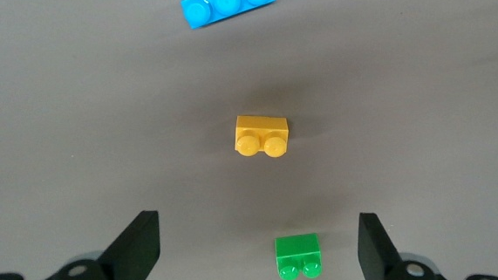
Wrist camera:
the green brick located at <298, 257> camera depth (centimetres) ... 46.4
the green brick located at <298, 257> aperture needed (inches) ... 2.4
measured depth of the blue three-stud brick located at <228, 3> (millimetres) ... 334
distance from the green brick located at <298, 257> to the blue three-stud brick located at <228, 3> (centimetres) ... 34.9
